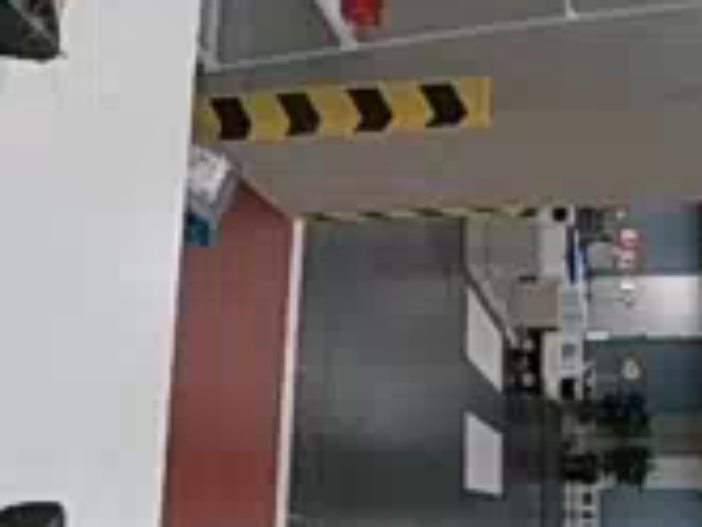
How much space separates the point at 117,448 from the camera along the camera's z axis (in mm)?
557

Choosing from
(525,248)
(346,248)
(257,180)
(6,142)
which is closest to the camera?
(6,142)

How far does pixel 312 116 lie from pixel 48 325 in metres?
1.964

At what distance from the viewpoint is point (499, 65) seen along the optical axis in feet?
7.452

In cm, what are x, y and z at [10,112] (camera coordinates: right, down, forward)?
(-16.8, -7.5, 47.5)

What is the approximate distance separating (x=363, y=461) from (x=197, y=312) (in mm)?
1734

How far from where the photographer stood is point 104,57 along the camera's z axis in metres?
0.558

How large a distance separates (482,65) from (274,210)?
110.4cm

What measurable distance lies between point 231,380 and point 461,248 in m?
3.946

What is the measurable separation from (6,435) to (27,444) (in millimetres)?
19

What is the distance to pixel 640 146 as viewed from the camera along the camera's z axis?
241.8cm

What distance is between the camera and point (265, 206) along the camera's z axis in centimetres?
311.2

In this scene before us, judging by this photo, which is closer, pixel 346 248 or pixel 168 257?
pixel 168 257

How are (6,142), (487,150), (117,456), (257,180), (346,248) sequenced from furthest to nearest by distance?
(346,248)
(257,180)
(487,150)
(117,456)
(6,142)

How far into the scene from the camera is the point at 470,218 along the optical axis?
6.841 m

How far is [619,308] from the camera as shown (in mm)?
13000

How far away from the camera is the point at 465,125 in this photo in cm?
232.1

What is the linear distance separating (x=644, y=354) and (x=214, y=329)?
11.658 meters

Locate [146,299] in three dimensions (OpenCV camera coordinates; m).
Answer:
(-0.128, 0.023, 0.600)

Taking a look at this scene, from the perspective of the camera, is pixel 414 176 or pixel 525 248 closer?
pixel 414 176

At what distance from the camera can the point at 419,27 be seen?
235.6 centimetres

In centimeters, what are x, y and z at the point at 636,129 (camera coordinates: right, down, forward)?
(73.3, -34.3, 232.3)
